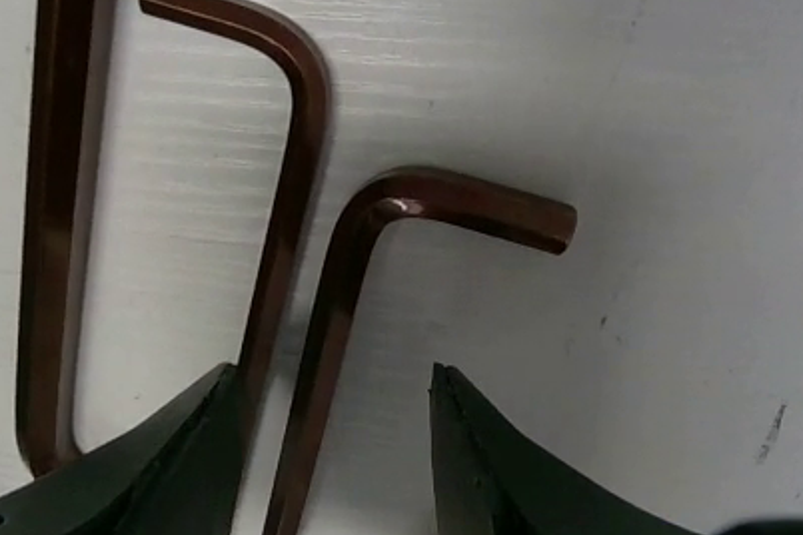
which way to nudge the arm for the hex key seen at (518, 216), left or right

right

What's the along-axis gap between the gripper tips and the hex key seen at (518, 216) in centimeters? Just the number.

1.6

